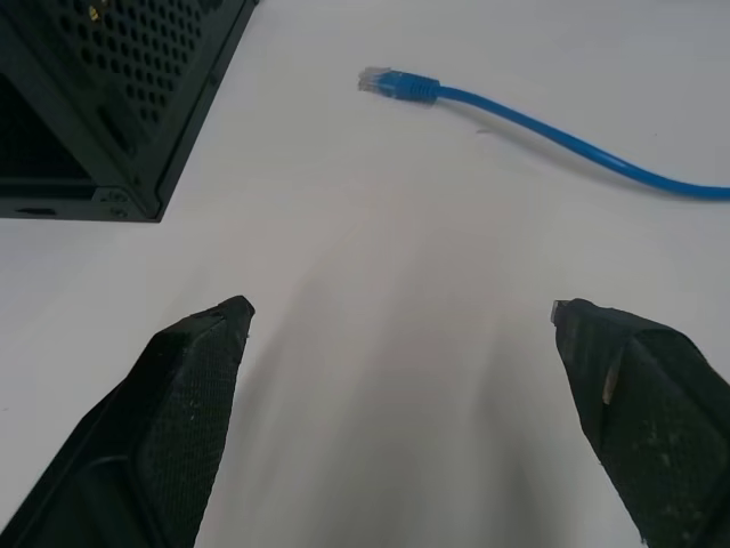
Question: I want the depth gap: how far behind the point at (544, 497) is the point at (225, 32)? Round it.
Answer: Estimated 13 cm.

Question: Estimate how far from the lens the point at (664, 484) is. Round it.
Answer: It's 6 cm away.

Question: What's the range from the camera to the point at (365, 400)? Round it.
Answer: Roughly 15 cm from the viewpoint.

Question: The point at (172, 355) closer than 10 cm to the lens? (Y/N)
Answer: Y

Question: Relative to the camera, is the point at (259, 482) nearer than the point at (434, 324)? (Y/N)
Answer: Y

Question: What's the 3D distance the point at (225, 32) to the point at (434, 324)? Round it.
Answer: Straight line: 21 cm.

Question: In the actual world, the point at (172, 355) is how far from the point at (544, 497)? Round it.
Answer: About 11 cm apart.

